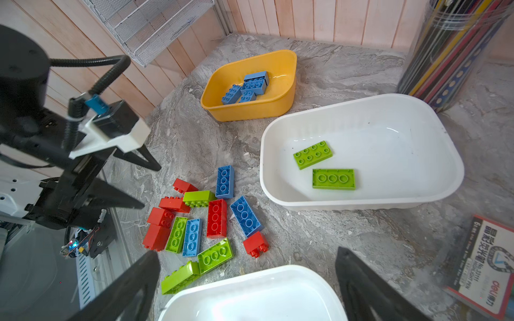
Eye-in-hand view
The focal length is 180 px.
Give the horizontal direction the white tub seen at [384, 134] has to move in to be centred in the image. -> left
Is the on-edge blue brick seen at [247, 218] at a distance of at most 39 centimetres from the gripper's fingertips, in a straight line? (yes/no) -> yes
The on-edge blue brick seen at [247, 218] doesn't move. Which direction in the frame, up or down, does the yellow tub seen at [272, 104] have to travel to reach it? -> down
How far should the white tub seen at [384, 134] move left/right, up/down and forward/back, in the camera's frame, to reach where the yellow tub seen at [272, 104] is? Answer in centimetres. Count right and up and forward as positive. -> [-18.4, 7.1, 7.7]
